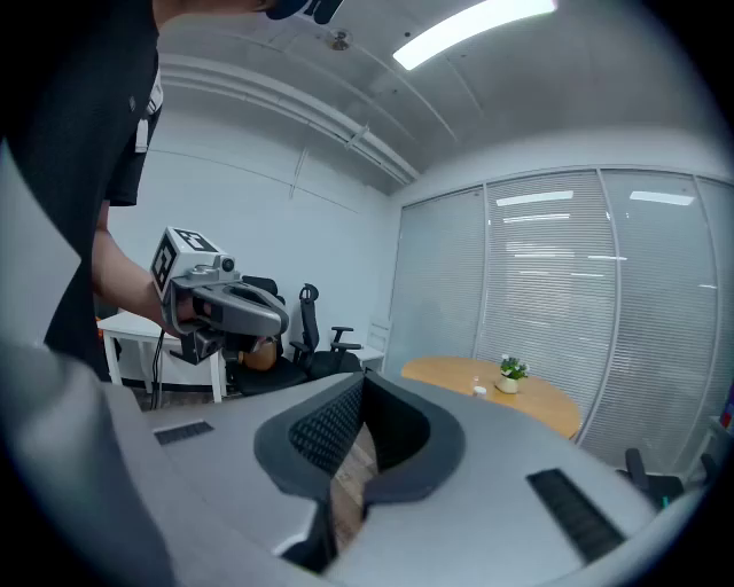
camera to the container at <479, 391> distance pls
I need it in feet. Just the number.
1.9

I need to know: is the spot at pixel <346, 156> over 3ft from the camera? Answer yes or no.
yes

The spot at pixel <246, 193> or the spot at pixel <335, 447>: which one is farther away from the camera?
spot at pixel <246, 193>

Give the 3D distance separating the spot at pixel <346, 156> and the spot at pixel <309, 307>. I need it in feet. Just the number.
6.9

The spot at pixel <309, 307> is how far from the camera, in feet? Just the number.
5.1

